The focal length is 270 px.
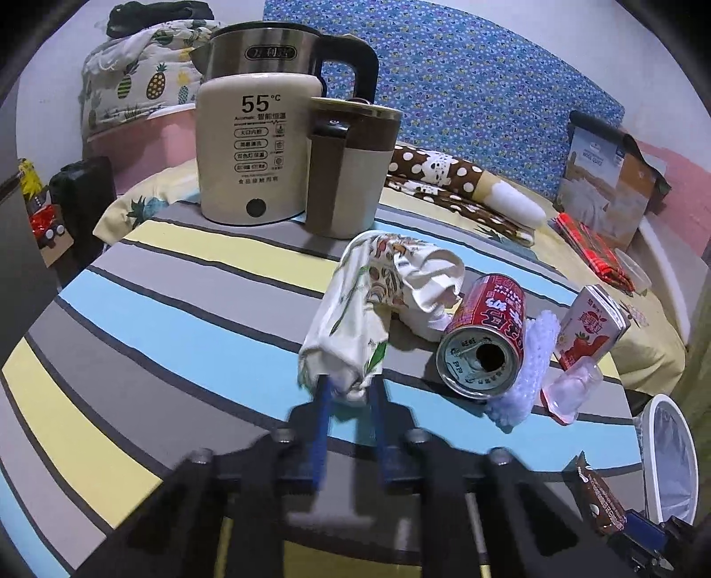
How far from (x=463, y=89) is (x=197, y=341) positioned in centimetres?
139.6

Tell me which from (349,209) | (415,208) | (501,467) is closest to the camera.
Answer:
(501,467)

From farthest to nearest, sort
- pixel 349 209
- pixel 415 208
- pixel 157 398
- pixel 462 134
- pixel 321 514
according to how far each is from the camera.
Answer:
pixel 462 134, pixel 415 208, pixel 349 209, pixel 157 398, pixel 321 514

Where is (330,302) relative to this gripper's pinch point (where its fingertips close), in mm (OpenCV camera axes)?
(-11, -40, 17)

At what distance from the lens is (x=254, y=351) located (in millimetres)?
158

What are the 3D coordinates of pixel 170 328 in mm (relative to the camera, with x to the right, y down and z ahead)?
(-123, 11, 156)

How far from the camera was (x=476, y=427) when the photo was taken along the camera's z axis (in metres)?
0.143

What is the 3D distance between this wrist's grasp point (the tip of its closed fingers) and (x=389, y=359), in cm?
4.7

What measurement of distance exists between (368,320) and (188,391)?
0.108 meters

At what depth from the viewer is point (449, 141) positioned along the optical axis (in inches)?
41.84

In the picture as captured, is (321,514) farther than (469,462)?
Yes

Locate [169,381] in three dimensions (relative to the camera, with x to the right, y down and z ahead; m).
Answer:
(-0.107, 0.041, 0.129)

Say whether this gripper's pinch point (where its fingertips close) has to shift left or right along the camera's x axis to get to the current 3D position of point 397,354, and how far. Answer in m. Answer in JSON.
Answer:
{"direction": "right", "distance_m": 0.030}

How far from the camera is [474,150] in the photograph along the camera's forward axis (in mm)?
1062

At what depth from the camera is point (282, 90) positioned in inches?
7.00

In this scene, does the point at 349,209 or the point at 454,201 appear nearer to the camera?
the point at 349,209

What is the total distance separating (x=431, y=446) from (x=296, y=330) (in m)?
0.121

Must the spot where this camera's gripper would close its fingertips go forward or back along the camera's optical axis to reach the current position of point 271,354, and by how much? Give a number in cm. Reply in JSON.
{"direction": "forward", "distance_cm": 2.8}

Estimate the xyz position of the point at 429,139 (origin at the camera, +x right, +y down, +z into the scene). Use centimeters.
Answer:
(36.7, -81.9, 107.9)

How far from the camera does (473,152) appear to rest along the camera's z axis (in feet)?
3.512

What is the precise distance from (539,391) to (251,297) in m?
0.229

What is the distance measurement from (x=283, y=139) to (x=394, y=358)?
0.708ft

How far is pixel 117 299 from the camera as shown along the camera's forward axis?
6.33 inches

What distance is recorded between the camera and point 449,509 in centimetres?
4.9

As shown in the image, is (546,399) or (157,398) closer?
(157,398)

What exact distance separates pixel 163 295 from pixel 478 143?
1.391 meters

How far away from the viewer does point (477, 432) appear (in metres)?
0.140
